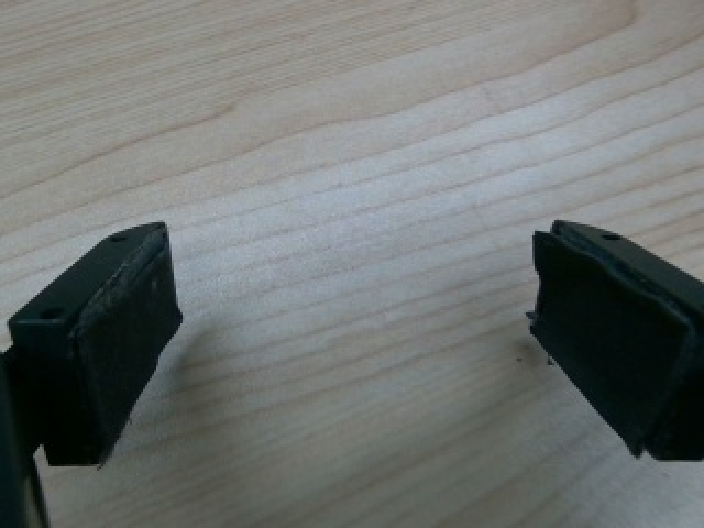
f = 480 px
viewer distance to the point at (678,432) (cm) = 7.0
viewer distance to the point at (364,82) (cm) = 13.8
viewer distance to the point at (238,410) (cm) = 9.8
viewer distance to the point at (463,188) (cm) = 12.4
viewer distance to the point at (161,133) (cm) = 12.8
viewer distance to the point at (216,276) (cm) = 11.1
